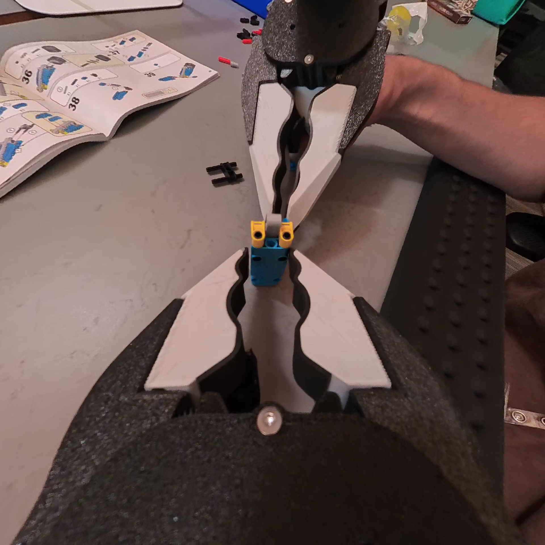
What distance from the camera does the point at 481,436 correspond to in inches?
5.74

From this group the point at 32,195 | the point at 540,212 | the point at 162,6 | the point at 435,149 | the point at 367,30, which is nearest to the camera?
the point at 367,30

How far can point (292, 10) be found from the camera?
0.146m

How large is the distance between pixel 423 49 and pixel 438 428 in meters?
0.833

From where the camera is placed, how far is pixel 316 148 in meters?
0.148

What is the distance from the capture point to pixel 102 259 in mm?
165

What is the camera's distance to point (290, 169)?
24.8 cm

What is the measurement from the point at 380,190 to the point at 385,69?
111mm

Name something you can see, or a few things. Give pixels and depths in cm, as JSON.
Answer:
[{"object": "small brick assembly", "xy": [268, 265], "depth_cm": 15.2}, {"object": "black perforated mat", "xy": [442, 265], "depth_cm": 20.8}, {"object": "open instruction booklet", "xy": [88, 88], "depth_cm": 21.8}, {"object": "red pin", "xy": [227, 61], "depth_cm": 32.1}]

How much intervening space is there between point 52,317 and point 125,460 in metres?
0.145

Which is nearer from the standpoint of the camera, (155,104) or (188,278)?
(188,278)

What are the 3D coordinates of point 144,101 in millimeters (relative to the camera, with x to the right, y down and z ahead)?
(-130, -174, 232)

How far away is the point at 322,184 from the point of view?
0.153 metres

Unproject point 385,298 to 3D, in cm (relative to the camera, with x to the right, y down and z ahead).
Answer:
(9.9, 2.3, 20.1)

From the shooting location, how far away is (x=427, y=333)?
173mm

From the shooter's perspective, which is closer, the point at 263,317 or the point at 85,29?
the point at 263,317

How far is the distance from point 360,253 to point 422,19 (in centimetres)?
70.4

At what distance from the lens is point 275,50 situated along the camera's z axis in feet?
0.490
